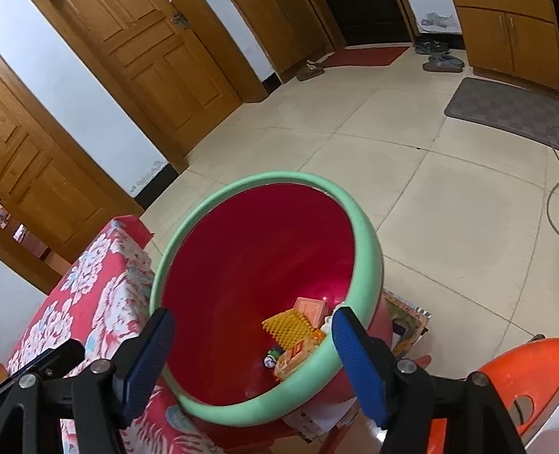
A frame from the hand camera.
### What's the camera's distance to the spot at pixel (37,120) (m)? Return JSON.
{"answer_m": 1.208}

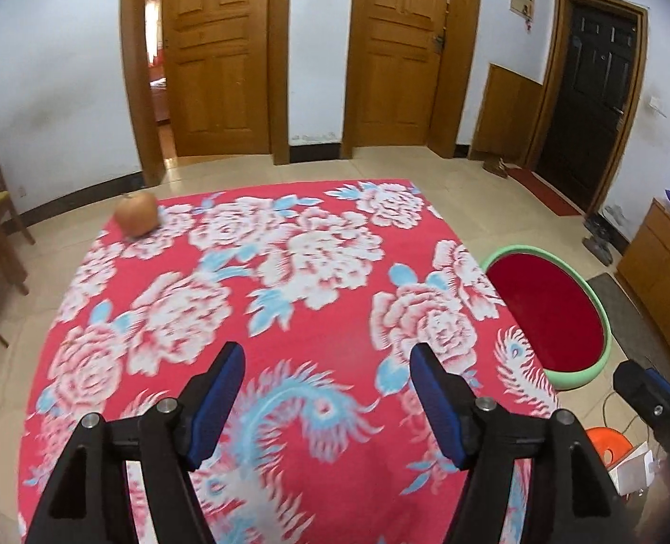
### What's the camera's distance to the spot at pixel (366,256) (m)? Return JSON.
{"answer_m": 0.347}

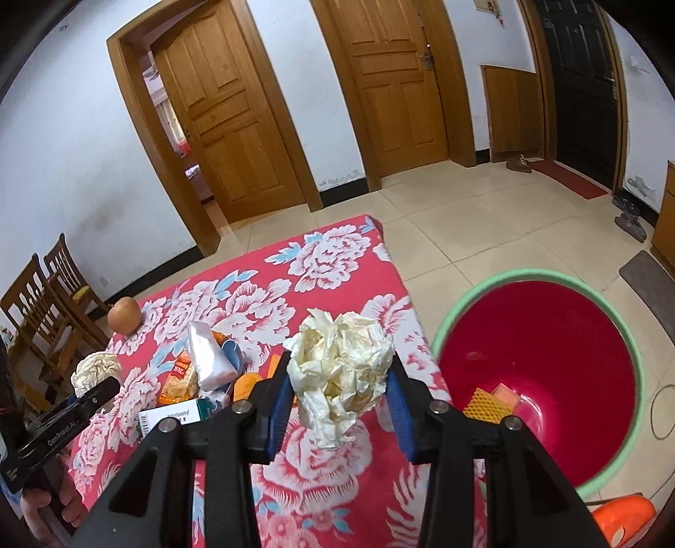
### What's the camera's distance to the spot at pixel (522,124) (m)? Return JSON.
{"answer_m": 1.478}

